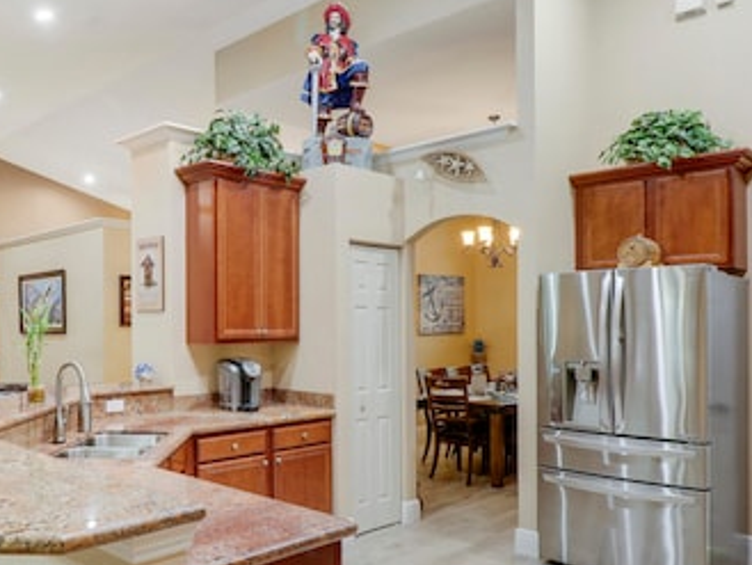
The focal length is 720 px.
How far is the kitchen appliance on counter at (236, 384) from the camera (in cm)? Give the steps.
Edge pixels: (239, 357), (239, 411)
Physical size ≈ 34.8 cm
Size in the image = 411 - 357 = 54 px
Depth = focal length * physical size / size in the image = 720 * 34.8 / 54 = 464.0 cm
